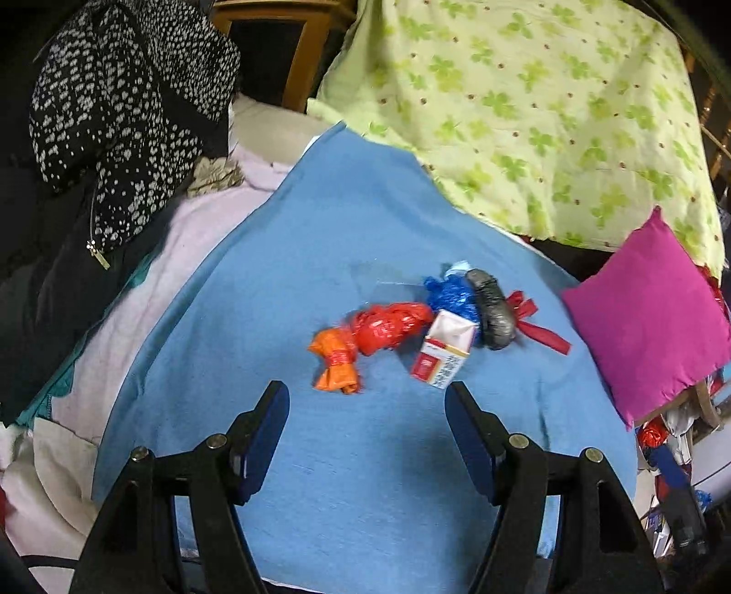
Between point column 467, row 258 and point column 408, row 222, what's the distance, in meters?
0.137 m
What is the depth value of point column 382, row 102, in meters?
0.729 m
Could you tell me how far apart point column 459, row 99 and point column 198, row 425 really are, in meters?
1.018 m
